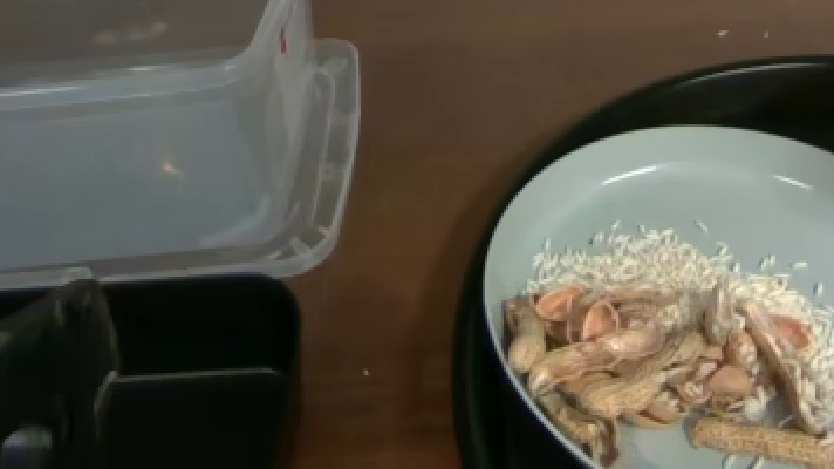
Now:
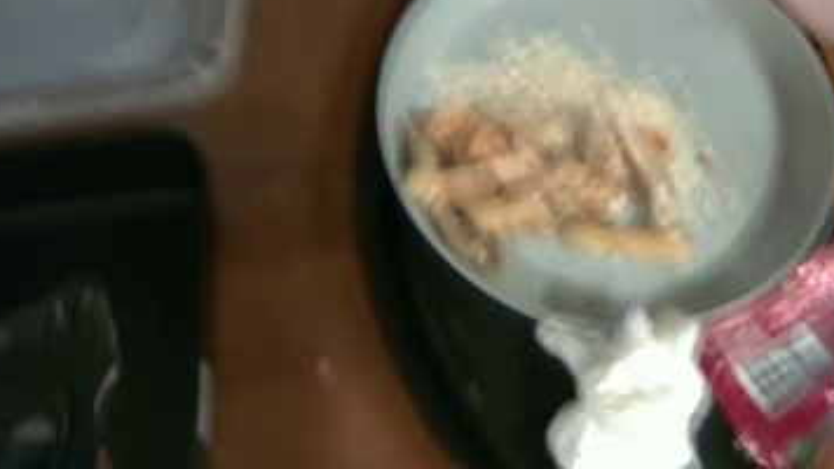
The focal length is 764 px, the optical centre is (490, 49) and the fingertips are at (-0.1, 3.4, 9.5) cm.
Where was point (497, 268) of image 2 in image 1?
[616, 461]
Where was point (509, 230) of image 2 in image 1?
[627, 422]
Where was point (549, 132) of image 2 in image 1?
[669, 316]
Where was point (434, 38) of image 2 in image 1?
[541, 226]
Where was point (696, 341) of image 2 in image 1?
out of view
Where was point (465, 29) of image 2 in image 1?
[573, 219]
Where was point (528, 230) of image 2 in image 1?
[649, 425]
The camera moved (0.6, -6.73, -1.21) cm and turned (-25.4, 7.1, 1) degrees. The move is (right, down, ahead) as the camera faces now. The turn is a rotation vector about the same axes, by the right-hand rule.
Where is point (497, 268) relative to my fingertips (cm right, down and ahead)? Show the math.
Same point in image 1: (616, 461)
Lens distortion: small
With the camera's turn undone = (616, 461) rotated by (25.4, -7.1, -1) degrees = (513, 84)
Shift in y = 84 − 268 = -184 px
Pixels from centre = 84 − 49 = 35 px
Depth = (focal length × move down − pixels from centre × move ahead) ÷ shift = (764 × (-6.73) − 35 × (-1.21)) ÷ (-184) = (-5141.72 − (-42.35)) ÷ (-184) = -5099.37 ÷ (-184) = 27.7 cm
Right of the camera = (x − centre x) × depth ÷ focal length = (497 − 490) × 27.7 ÷ 764 = 0.3 cm
Down from the camera = (y − centre y) × depth ÷ focal length = (268 − 49) × 27.7 ÷ 764 = 7.9 cm
From the fingertips = (right, down, depth) − fingertips = (0.3, 7.9, 27.7) − (-0.1, 3.4, 9.5) = (0.4, 4.5, 18.2) cm
Is that point where the fingertips would close? no
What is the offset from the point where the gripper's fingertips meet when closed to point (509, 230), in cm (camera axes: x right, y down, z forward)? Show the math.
Same point in image 1: (627, 422)
Lens distortion: small
With the camera's turn undone = (627, 422) rotated by (25.4, -7.1, -1) degrees = (524, 53)
Shift in y = 53 − 230 = -177 px
Pixels from centre = 53 − 49 = 4 px
Depth = (focal length × move down − pixels from centre × move ahead) ÷ shift = (764 × (-6.73) − 4 × (-1.21)) ÷ (-177) = (-5141.72 − (-4.84)) ÷ (-177) = -5136.88 ÷ (-177) = 29.0 cm
Right of the camera = (x − centre x) × depth ÷ focal length = (509 − 490) × 29.0 ÷ 764 = 0.7 cm
Down from the camera = (y − centre y) × depth ÷ focal length = (230 − 49) × 29.0 ÷ 764 = 6.9 cm
From the fingertips = (right, down, depth) − fingertips = (0.7, 6.9, 29.0) − (-0.1, 3.4, 9.5) = (0.8, 3.5, 19.5) cm
Is that point where the fingertips would close? no
